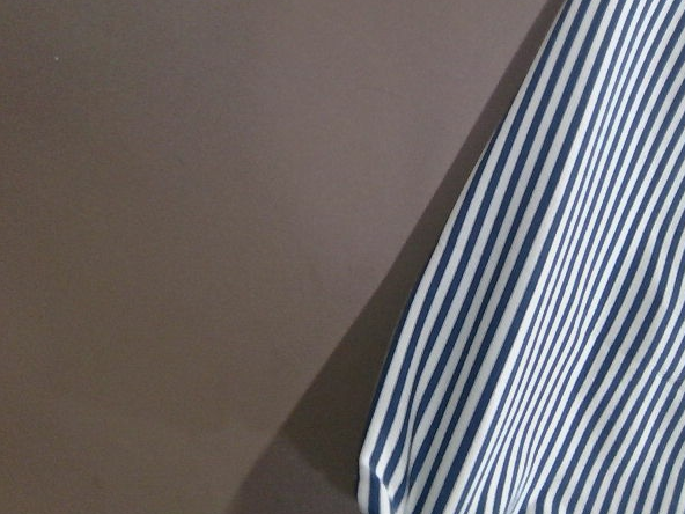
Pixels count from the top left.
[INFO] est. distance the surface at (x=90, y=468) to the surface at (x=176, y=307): 6.1 centimeters
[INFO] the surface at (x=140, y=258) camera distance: 18.8 centimeters
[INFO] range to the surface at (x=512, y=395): 18.7 centimeters
